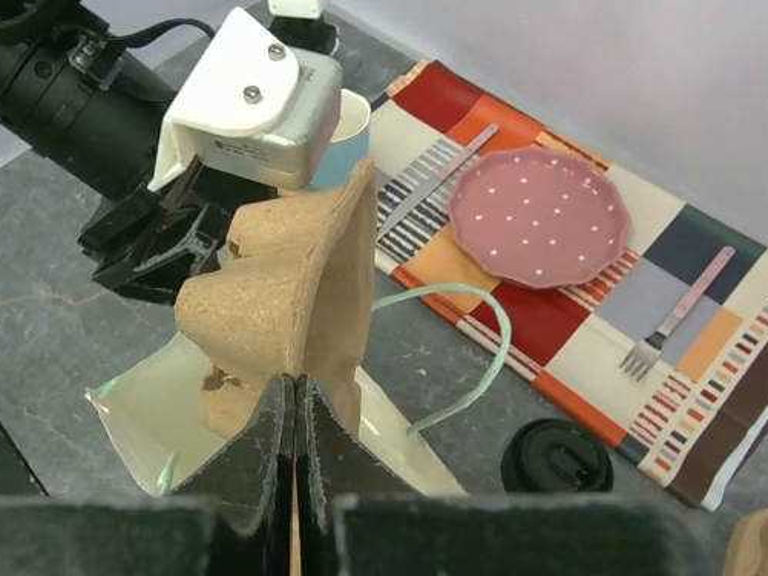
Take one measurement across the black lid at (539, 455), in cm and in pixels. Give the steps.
Real size: about 8.7 cm
Edges: (503, 455), (607, 455)
Size in the image = 607 - 503 = 104 px
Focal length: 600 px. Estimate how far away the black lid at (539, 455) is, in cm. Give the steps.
Distance from the camera = focal length * real size / size in the image = 600 * 8.7 / 104 = 50.2 cm
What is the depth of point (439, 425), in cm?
58.4
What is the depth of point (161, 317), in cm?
67.3
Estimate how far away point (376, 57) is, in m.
0.855
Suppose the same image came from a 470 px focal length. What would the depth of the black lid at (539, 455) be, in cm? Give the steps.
Distance from the camera = focal length * real size / size in the image = 470 * 8.7 / 104 = 39.3 cm
